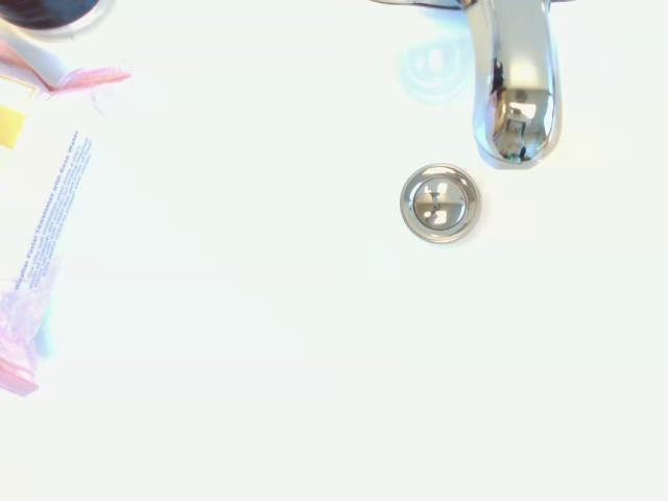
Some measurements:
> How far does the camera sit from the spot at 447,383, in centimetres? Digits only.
47.9
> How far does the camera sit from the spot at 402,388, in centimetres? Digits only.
48.1
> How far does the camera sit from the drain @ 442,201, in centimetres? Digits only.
49.0
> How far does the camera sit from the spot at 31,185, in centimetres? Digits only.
51.4
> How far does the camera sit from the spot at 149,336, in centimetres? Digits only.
50.5
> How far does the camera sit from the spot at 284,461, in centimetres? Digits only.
48.0
